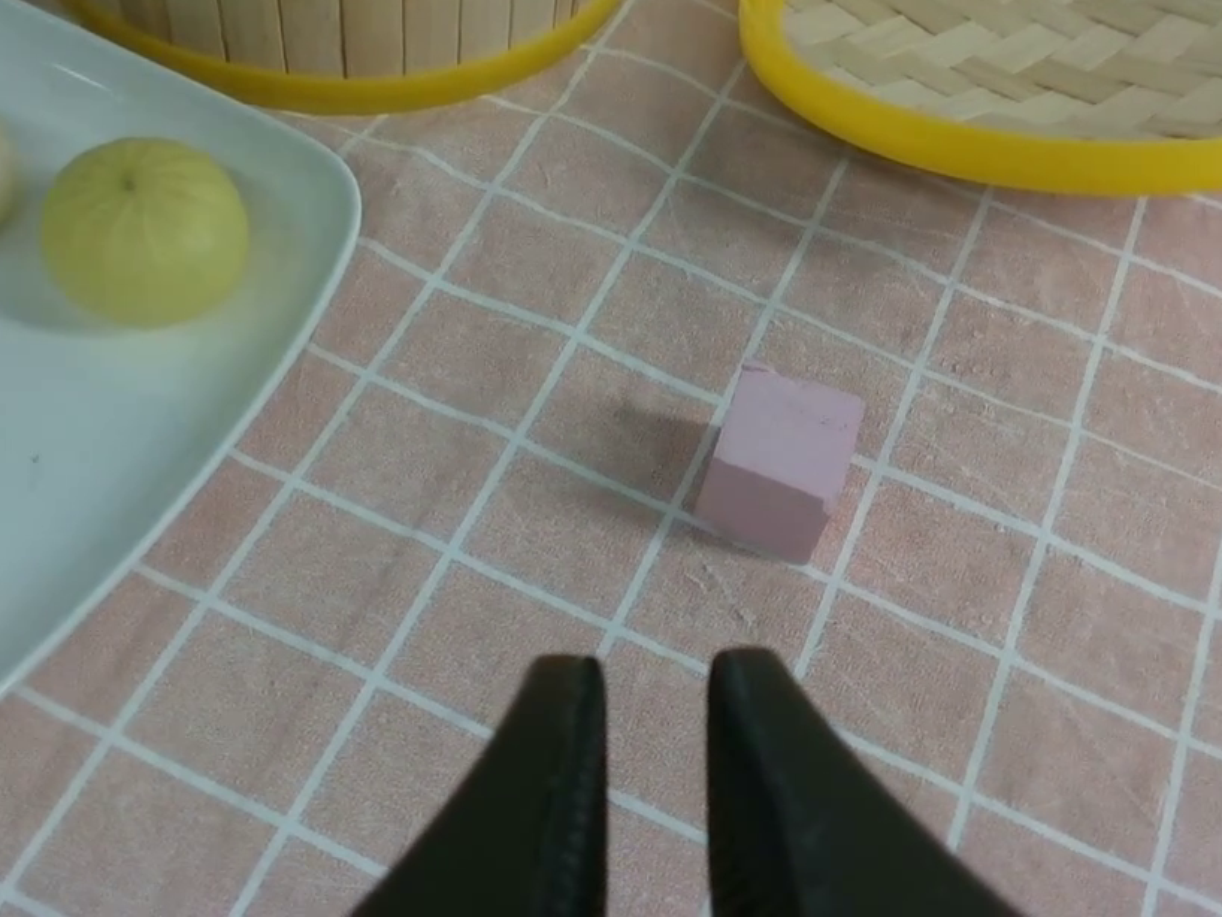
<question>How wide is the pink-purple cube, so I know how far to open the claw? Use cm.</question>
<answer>~3.4 centimetres</answer>
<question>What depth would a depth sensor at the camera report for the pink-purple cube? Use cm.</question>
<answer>~35.8 centimetres</answer>
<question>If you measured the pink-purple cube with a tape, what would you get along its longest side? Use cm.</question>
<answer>~4.8 centimetres</answer>
